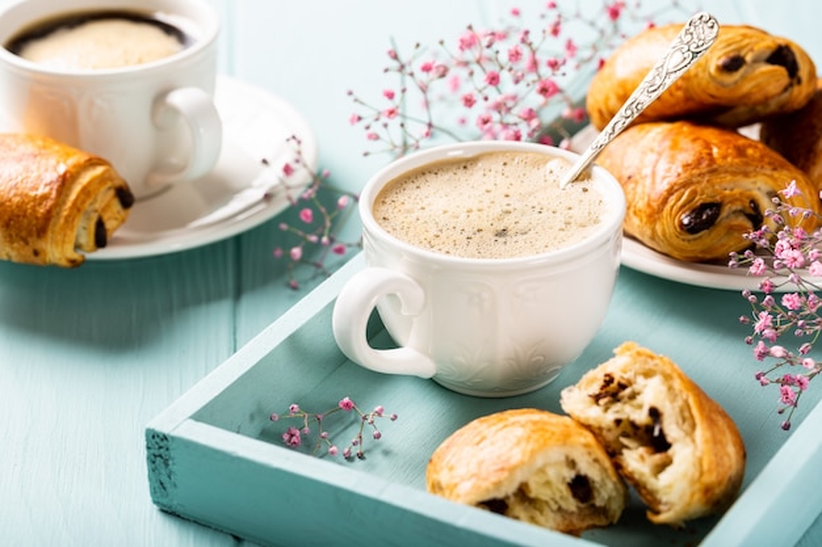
Query: What depth would a depth sensor at the camera report for the silver spoon in metres?
Result: About 0.743 m.
Query: How far from the camera would you say the pink gypsophila sprig at column 787, row 308 is in metres?
Result: About 0.773 m.
Query: Work out how far the white coffee cup at column 479, row 297 is from the camera's viewpoint. Give it in metres.
Result: About 0.685 m.
Query: How far does the camera sit from the white plate at column 674, row 265 in metres?
Result: About 0.779 m.
Query: Guess how far the white saucer is from the lens. Give it in metres.
Result: About 0.892 m.
